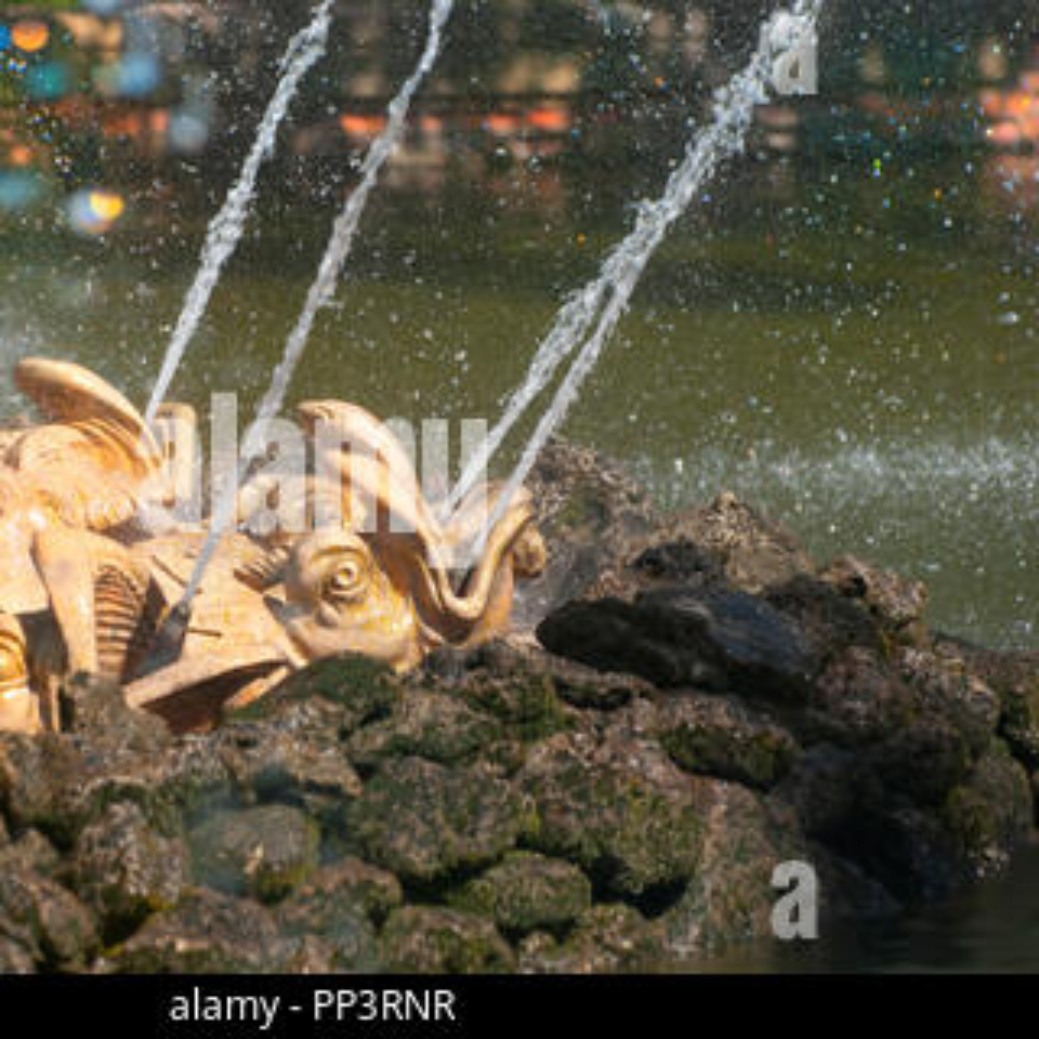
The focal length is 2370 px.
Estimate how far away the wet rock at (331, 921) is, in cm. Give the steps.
Opposite edges: (278, 906), (398, 906)
Physical size: about 21.3 cm
Size in the image = 398 - 278 = 120 px
Depth = focal length * physical size / size in the image = 2370 * 21.3 / 120 = 420.7 cm
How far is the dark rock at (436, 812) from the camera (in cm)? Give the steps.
Opposite edges: (344, 817), (527, 817)
Physical size: about 33.8 cm
Size in the image = 527 - 344 = 183 px
Depth = focal length * physical size / size in the image = 2370 * 33.8 / 183 = 437.7 cm
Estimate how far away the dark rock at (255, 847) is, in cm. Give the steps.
Opposite edges: (191, 852), (319, 852)
Physical size: about 22.7 cm
Size in the image = 319 - 191 = 128 px
Depth = focal length * physical size / size in the image = 2370 * 22.7 / 128 = 420.3 cm
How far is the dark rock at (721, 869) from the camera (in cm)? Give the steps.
Opposite edges: (745, 787), (679, 958)
Physical size: about 36.4 cm
Size in the image = sqrt((745 - 679)^2 + (958 - 787)^2) = 183 px
Depth = focal length * physical size / size in the image = 2370 * 36.4 / 183 = 471.4 cm
